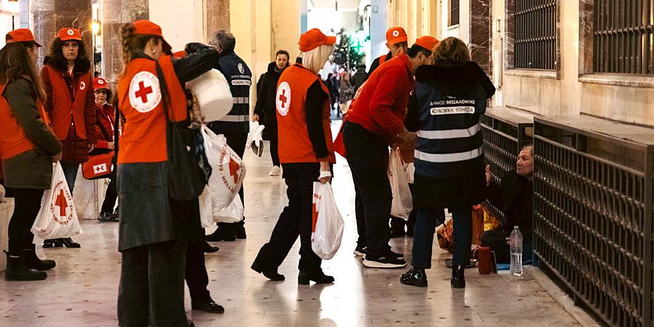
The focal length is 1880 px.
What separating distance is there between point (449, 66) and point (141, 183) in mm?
3390

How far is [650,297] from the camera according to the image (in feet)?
30.4

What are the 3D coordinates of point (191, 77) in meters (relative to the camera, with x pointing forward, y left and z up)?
(10.06, 0.72, 0.46)

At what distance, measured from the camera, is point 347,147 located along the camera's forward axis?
576 inches

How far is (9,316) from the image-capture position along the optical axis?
11.8 m

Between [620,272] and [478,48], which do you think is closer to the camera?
[620,272]

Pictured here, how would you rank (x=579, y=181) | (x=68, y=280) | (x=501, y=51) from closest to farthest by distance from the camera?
(x=579, y=181)
(x=68, y=280)
(x=501, y=51)

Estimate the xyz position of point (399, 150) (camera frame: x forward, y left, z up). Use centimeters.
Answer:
(1571, -60, 11)

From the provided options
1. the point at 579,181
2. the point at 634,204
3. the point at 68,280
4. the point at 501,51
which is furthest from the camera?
the point at 501,51

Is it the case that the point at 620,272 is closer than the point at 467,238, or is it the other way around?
the point at 620,272

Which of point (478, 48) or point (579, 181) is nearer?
point (579, 181)

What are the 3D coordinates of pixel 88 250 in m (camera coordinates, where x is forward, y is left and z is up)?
(16.43, 2.08, -0.76)

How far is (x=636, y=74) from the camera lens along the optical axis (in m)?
12.5

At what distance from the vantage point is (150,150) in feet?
33.0

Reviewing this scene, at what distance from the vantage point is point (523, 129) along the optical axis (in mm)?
15412

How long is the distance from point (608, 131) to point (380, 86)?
136 inches

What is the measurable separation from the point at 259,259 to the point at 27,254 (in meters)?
1.93

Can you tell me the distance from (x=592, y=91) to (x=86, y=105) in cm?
516

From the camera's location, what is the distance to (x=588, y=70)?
14656 mm

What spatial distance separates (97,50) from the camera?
242 ft

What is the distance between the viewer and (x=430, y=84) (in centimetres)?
1286

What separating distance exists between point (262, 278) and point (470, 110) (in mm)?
2143

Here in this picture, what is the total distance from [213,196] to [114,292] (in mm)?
2096
